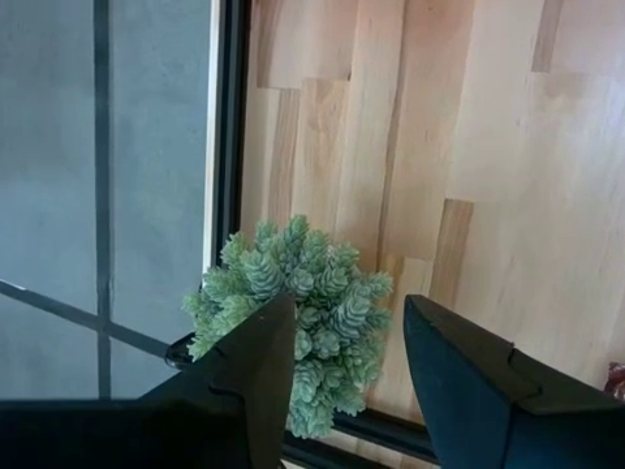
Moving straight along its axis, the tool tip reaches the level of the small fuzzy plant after 17 cm.
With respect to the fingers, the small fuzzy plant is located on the left.
